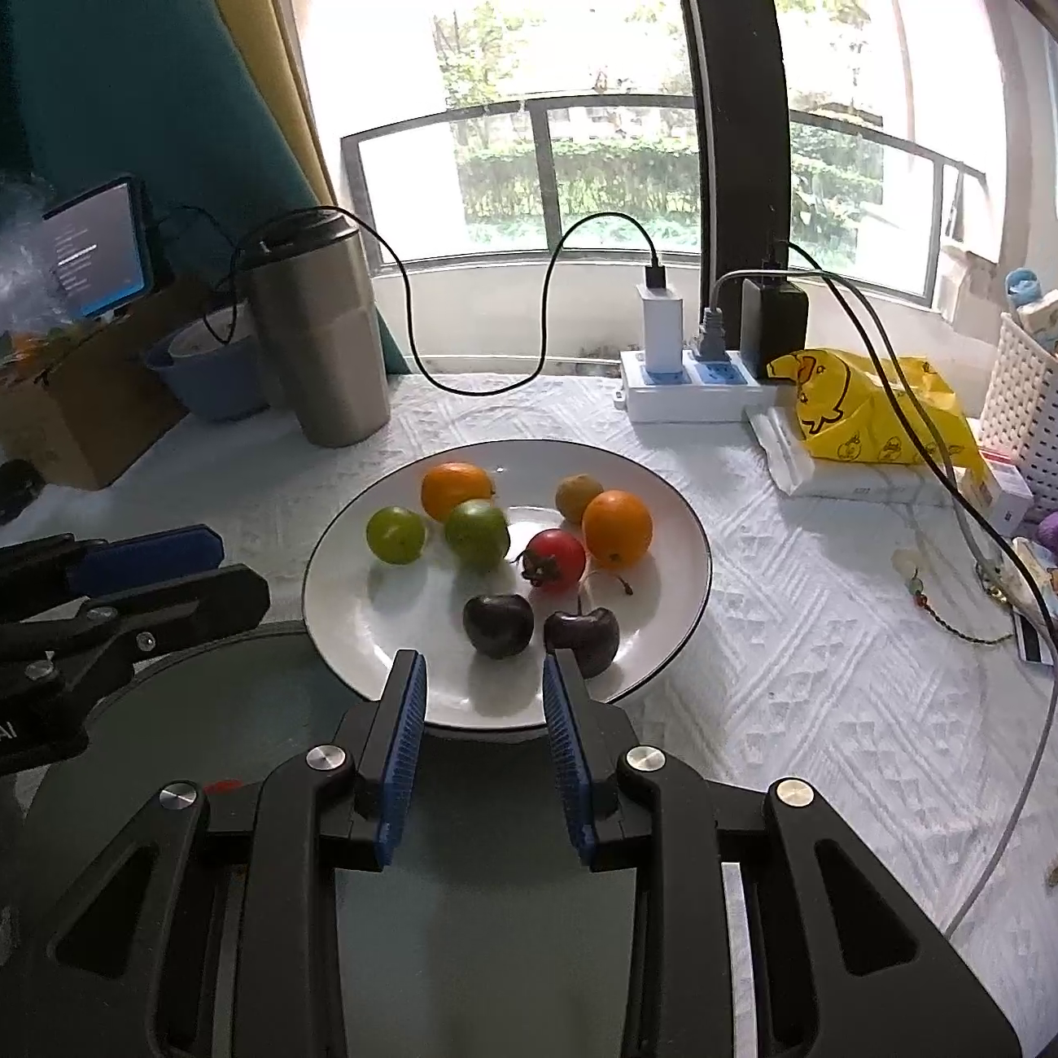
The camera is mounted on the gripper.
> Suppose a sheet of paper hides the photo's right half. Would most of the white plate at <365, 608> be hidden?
no
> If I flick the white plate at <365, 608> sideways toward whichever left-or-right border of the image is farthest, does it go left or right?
right
